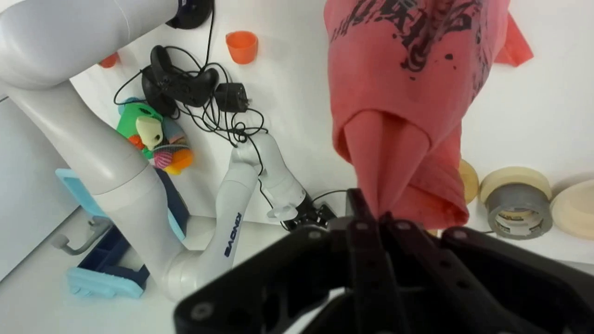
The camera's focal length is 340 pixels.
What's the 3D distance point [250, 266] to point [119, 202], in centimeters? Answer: I'd say 47.0 centimeters.
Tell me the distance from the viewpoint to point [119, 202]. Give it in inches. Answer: Its depth is about 19.7 inches.
